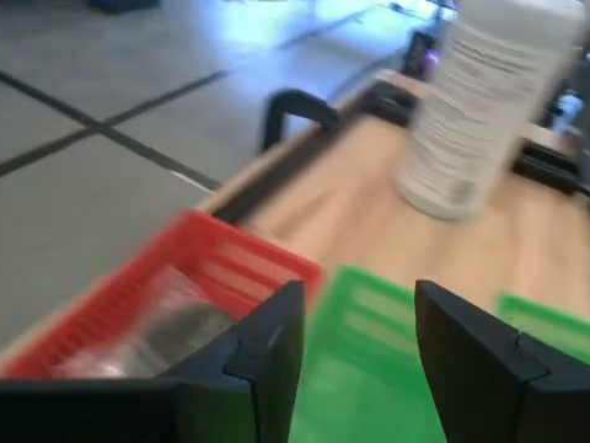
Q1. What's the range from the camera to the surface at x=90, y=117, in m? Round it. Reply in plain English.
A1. It's roughly 2.0 m from the lens.

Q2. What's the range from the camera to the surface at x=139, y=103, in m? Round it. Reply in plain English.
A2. It's roughly 2.2 m from the lens.

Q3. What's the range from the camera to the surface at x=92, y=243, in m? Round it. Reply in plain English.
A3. It's roughly 1.5 m from the lens.

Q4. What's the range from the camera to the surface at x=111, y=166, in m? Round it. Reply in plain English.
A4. It's roughly 1.8 m from the lens.

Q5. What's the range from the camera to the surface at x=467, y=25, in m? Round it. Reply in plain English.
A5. It's roughly 0.3 m from the lens.

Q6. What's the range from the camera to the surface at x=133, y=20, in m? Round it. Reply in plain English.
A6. It's roughly 3.0 m from the lens.

